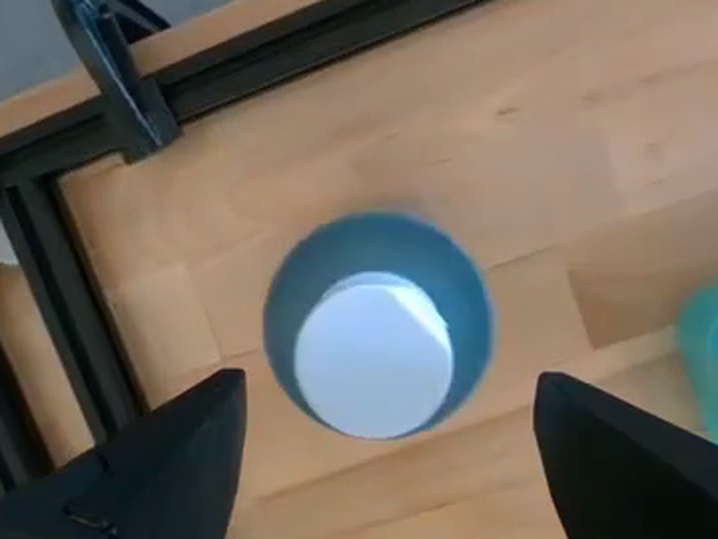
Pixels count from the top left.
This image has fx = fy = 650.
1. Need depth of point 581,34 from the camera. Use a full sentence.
In camera coordinates, point 581,34 has a depth of 257 mm.
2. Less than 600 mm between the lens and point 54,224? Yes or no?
Yes
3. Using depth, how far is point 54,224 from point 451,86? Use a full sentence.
The segment joining point 54,224 and point 451,86 has a length of 172 mm.
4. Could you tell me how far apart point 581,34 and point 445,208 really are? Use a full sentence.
The direct distance between point 581,34 and point 445,208 works out to 84 mm.
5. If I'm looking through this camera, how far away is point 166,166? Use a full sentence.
As far as I can tell, point 166,166 is 272 mm from the camera.
